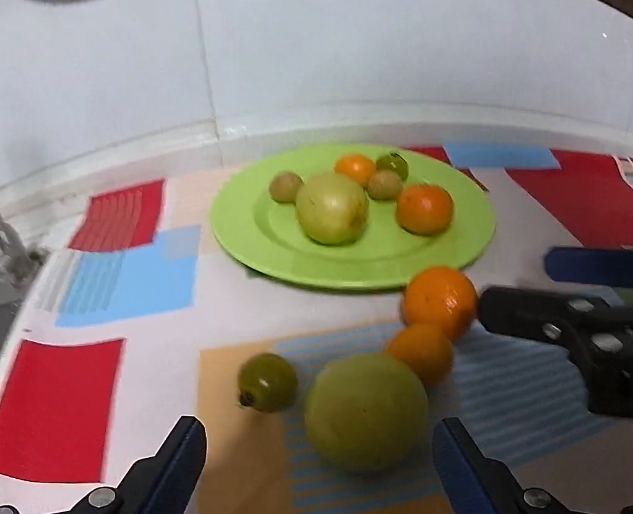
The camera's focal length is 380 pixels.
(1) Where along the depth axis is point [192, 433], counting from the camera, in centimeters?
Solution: 9.6 centimeters
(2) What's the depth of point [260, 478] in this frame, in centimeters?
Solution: 14.1 centimeters
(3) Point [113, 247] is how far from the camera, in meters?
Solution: 0.294 meters
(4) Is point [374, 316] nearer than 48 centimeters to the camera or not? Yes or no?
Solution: yes
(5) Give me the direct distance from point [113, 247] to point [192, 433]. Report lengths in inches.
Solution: 9.8 inches
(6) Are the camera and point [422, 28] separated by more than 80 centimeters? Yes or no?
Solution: no
